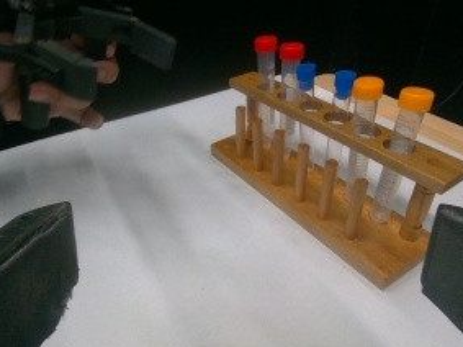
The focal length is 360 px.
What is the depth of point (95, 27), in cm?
27.8
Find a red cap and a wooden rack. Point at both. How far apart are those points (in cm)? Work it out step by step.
Red cap: pixel (290, 48), depth ≈ 31.3 cm
Wooden rack: pixel (382, 249), depth ≈ 27.9 cm
Gap across the image ≈ 18.5 cm
Depth gap = 31.3 − 27.9 = 3.4 cm
Straight-line distance = √(gap across the image² + depth gap²) = √(18.5² + 3.4²) = 18.8 cm
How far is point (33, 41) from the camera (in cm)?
22.1
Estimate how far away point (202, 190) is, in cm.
37.7
